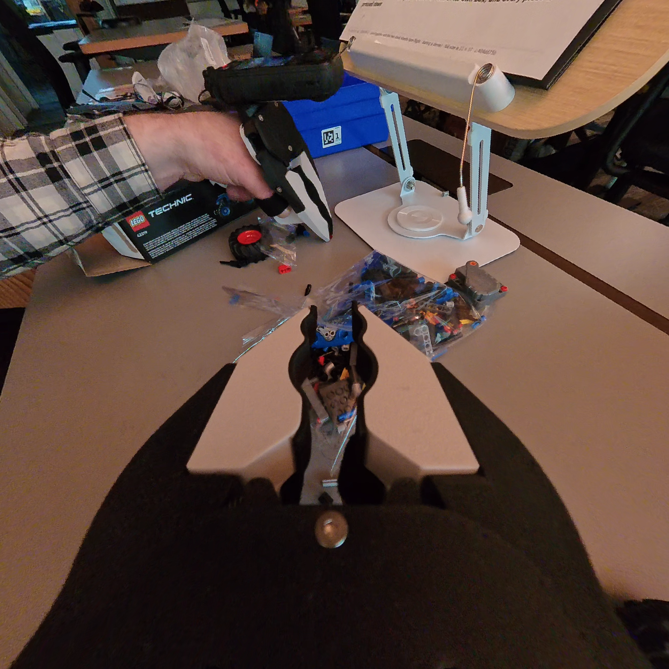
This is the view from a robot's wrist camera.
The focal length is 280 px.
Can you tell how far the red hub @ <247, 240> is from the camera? 368 mm
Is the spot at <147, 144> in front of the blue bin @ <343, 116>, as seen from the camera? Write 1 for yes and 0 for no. 1
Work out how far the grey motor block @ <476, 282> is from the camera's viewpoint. 287 mm
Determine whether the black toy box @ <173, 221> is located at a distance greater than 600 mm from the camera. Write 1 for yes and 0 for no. 0
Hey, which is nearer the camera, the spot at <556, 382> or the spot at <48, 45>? the spot at <556, 382>
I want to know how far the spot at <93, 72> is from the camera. 1195 mm
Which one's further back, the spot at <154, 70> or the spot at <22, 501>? the spot at <154, 70>
